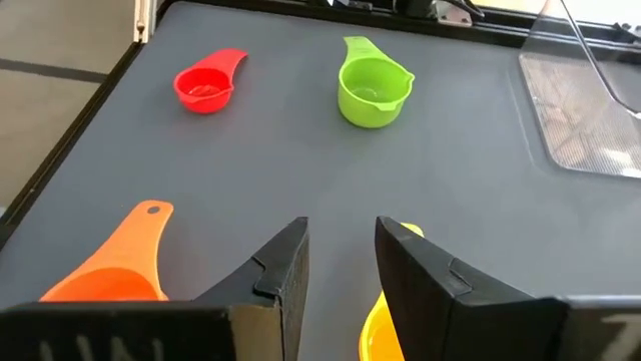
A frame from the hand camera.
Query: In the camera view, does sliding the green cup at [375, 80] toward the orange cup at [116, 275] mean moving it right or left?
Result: left
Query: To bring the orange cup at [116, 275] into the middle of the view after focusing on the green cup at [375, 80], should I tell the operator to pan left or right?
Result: left
